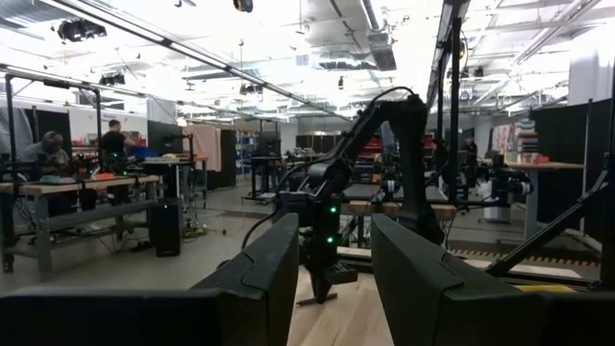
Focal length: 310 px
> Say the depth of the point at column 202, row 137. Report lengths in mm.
5486
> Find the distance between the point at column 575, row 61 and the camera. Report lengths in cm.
430.6
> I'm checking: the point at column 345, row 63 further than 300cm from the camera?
Yes
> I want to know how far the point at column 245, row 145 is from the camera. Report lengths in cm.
613.1
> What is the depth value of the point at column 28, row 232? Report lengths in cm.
293.3
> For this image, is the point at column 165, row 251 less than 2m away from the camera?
No
